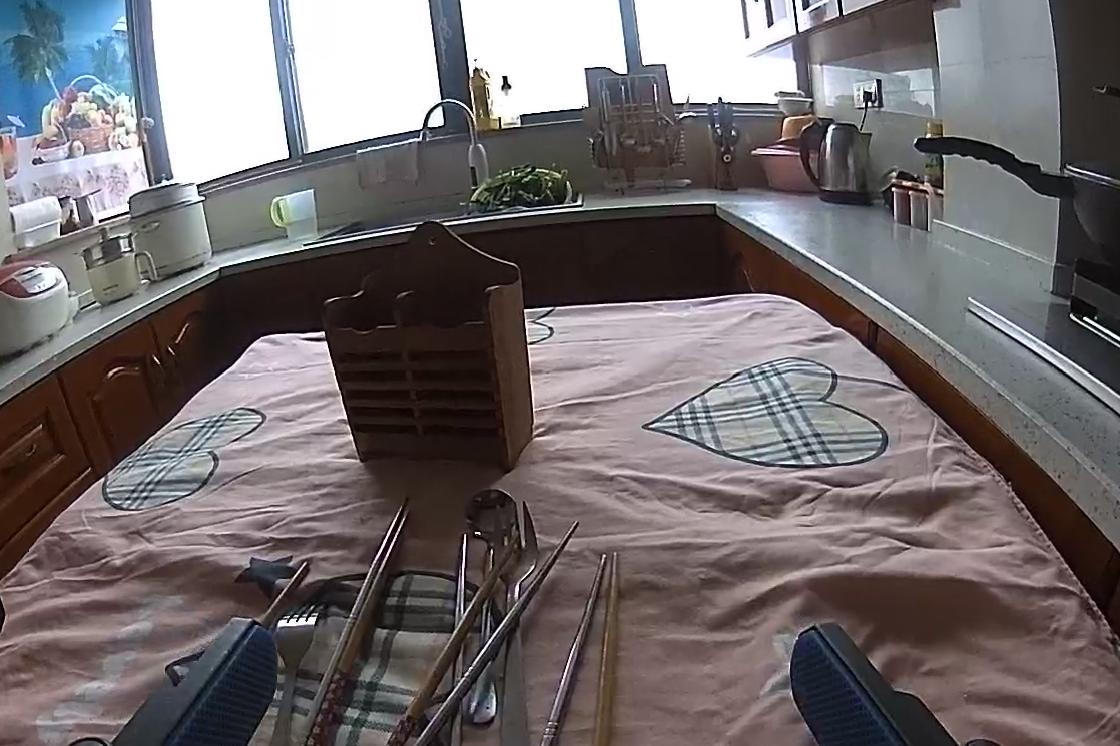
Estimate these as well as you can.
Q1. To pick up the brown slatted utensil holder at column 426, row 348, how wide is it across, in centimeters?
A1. Measured across, the brown slatted utensil holder at column 426, row 348 comes to 15.8 cm.

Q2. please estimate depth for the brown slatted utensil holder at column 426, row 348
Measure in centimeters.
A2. In camera coordinates, the brown slatted utensil holder at column 426, row 348 has a depth of 44.8 cm.

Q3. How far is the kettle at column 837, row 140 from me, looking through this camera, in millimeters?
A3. The camera is separated from the kettle at column 837, row 140 by 1338 mm.

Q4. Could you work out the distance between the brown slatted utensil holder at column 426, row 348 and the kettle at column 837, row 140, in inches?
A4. Between the brown slatted utensil holder at column 426, row 348 and the kettle at column 837, row 140, the distance is 57.3 in.

